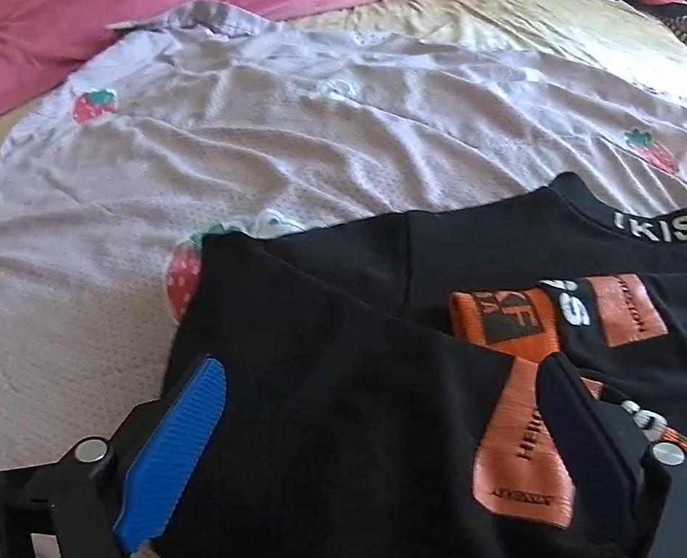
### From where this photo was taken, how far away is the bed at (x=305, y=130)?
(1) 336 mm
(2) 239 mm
(1)

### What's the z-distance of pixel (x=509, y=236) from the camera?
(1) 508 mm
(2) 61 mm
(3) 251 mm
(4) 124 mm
(3)

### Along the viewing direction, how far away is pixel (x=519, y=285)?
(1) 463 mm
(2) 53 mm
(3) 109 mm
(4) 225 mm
(4)

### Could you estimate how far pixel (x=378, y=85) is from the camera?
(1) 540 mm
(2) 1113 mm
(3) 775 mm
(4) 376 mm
(4)

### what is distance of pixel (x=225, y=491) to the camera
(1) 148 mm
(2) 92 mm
(1)

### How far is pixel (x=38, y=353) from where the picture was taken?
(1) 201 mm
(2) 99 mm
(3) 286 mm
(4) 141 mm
(1)

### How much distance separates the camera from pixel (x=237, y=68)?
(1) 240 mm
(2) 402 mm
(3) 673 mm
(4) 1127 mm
(2)

